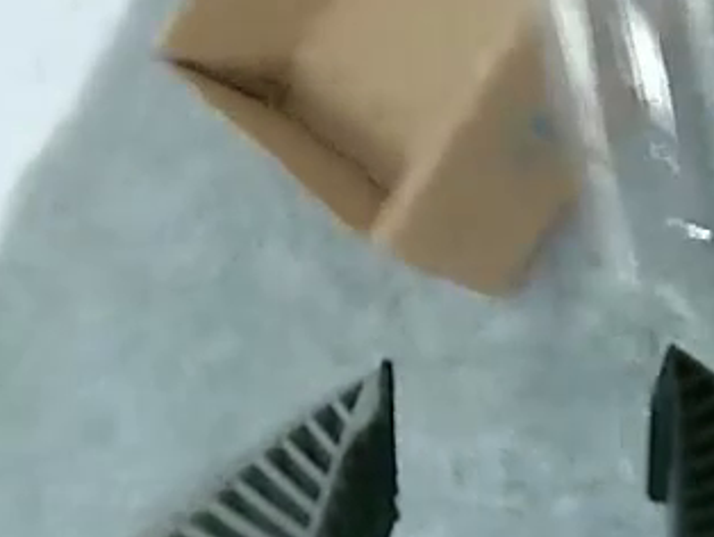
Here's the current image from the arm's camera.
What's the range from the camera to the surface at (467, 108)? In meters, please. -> Approx. 0.261 m.
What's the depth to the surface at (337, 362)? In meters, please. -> Approx. 0.370 m.
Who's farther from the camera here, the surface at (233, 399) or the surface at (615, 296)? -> The surface at (233, 399).
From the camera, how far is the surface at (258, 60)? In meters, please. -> Approx. 0.420 m.
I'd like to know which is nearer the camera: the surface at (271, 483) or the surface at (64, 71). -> The surface at (271, 483).
